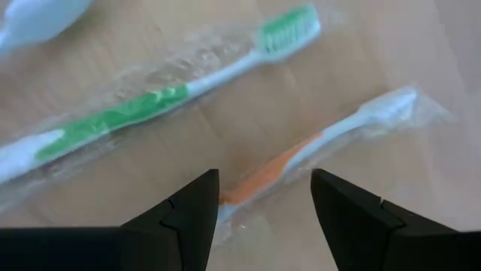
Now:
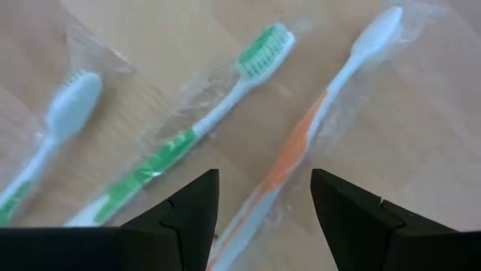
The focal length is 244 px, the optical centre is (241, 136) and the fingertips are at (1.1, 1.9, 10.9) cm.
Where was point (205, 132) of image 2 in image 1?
[200, 93]
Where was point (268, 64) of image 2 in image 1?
[288, 44]
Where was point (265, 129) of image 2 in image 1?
[262, 112]
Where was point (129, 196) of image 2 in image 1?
[91, 138]
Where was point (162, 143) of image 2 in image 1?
[148, 90]
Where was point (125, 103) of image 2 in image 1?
[114, 30]
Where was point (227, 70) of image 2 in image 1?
[243, 35]
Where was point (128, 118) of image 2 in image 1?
[113, 48]
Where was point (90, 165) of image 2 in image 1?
[48, 88]
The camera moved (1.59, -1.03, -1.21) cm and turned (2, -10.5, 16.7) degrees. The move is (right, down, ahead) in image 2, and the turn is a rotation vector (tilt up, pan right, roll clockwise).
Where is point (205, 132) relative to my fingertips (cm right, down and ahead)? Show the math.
In image 1: (200, 93)
Lens distortion: small
Corrected for the turn = (200, 93) rotated by (-2, 10.5, -16.7) degrees = (235, 109)
Parallax in x = 235 - 205 = 30 px
Pixels from centre = 235 - 241 = -6 px
Depth = (focal length * move right - pixels from centre * move ahead) / parallax = (244 * 1.59 - (-6) * (-1.21)) / 30 = (387.96 - 7.26) / 30 = 380.7 / 30 = 12.7 cm
Right of the camera = (x - centre x) * depth / focal length = (205 - 241) * 12.7 / 244 = -1.9 cm
Down from the camera = (y - centre y) * depth / focal length = (132 - 136) * 12.7 / 244 = -0.2 cm
Offset = (right, down, depth) - fingertips = (-1.9, -0.2, 12.7) - (1.1, 1.9, 10.9) = (-3.0, -2.1, 1.8) cm
If I closed now, would that point be between the fingertips? no
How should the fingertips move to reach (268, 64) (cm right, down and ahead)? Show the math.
In image 1: (288, 44)
Lens distortion: small
Corrected for the turn = (288, 44) rotated by (-2, 10.5, -16.7) degrees = (306, 33)
Parallax in x = 306 - 268 = 38 px
Pixels from centre = 306 - 241 = 65 px
Depth = (focal length * move right - pixels from centre * move ahead) / parallax = (244 * 1.59 - 65 * (-1.21)) / 38 = (387.96 - (-78.65)) / 38 = 466.61 / 38 = 12.3 cm
Right of the camera = (x - centre x) * depth / focal length = (268 - 241) * 12.3 / 244 = 1.4 cm
Down from the camera = (y - centre y) * depth / focal length = (64 - 136) * 12.3 / 244 = -3.6 cm
Offset = (right, down, depth) - fingertips = (1.4, -3.6, 12.3) - (1.1, 1.9, 10.9) = (0.3, -5.5, 1.4) cm
If I closed now, would that point be between the fingertips? no
